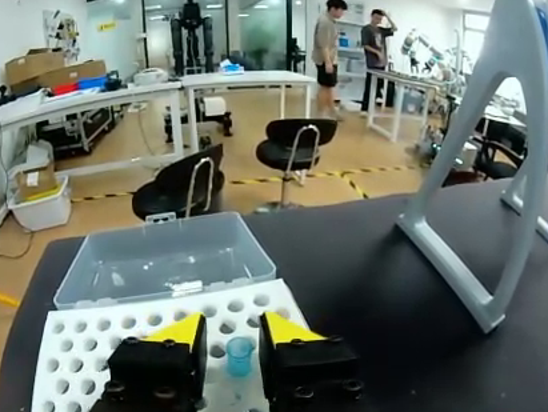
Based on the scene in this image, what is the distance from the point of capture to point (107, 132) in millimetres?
3007

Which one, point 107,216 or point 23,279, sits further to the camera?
point 107,216

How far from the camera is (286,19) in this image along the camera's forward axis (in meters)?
4.885

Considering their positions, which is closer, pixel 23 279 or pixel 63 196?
pixel 23 279

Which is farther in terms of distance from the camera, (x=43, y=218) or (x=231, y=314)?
(x=43, y=218)

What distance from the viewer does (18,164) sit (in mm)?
1708

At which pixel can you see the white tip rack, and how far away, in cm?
(91, 376), 8.3 cm

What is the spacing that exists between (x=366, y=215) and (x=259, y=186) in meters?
1.685

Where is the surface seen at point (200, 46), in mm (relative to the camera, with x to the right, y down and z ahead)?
(-717, -1701, 2579)

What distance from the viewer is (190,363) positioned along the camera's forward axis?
7.9cm

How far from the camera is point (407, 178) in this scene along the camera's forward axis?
7.313 ft

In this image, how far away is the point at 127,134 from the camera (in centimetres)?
292.4

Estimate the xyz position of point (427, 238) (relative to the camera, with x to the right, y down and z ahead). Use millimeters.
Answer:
(163, 33, 267)

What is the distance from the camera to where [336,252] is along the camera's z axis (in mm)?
264

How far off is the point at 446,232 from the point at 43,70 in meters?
3.240

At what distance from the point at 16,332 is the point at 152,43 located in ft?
18.848

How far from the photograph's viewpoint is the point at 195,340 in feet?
0.310

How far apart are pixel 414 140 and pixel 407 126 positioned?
27.77 inches
